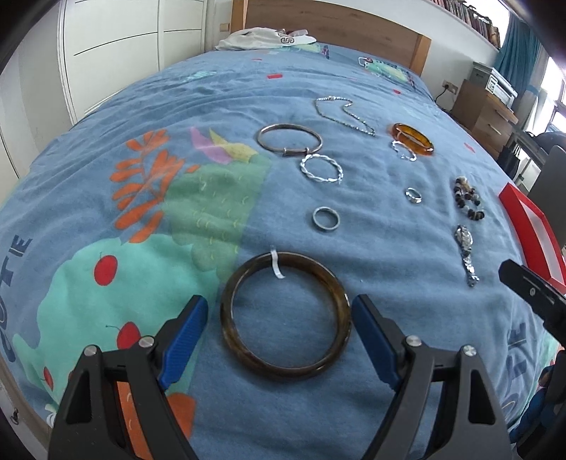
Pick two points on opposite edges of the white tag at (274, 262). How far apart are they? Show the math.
True size ≈ 1.9 cm
Edges: (271, 249), (280, 279)
Apparent size = √((280 - 271)² + (279 - 249)²) = 31 px
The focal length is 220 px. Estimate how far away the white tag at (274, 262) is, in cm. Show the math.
Depth = focal length × true size / apparent size = 220 × 1.9 / 31 = 13.5 cm
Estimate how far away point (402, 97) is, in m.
0.54
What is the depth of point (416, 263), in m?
0.14
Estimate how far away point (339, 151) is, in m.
0.21
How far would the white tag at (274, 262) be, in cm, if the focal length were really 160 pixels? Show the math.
Depth = focal length × true size / apparent size = 160 × 1.9 / 31 = 9.8 cm
